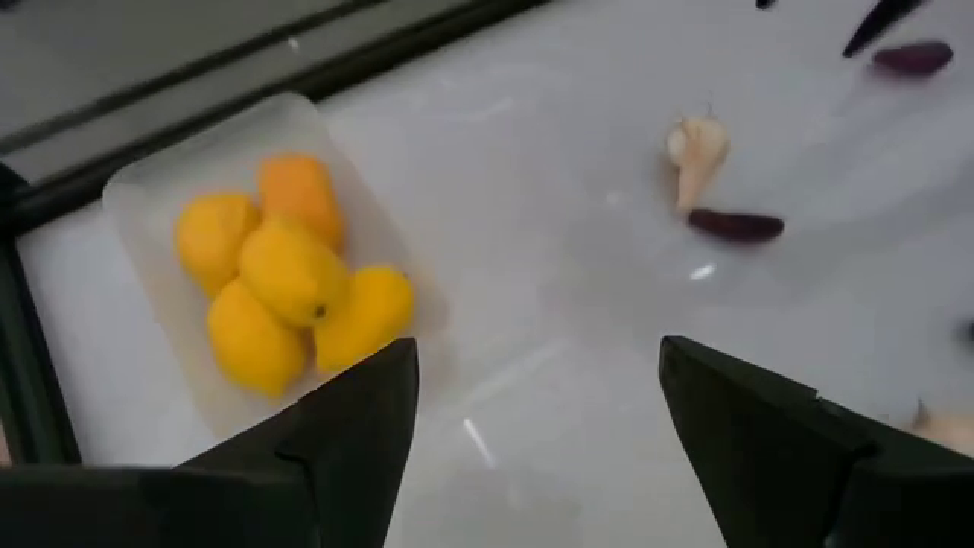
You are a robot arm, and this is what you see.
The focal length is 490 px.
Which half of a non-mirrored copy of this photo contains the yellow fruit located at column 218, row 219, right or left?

Left.

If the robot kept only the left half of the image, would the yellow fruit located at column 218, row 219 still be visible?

Yes.

